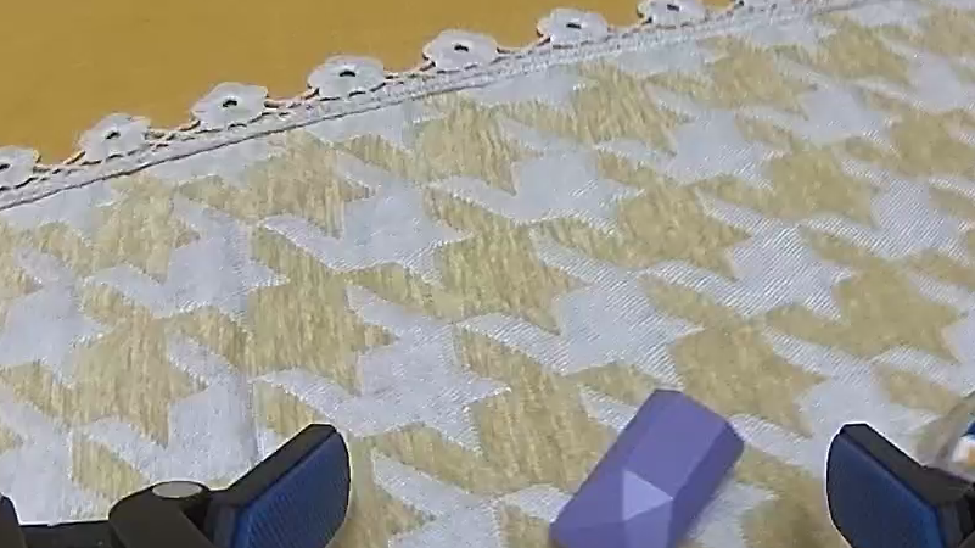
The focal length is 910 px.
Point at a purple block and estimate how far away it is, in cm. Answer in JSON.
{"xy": [674, 451], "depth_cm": 16.7}
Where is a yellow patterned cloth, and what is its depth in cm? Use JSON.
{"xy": [838, 208], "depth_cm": 23.5}
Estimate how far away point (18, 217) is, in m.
0.208
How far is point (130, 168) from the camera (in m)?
0.223
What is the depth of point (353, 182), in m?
0.226
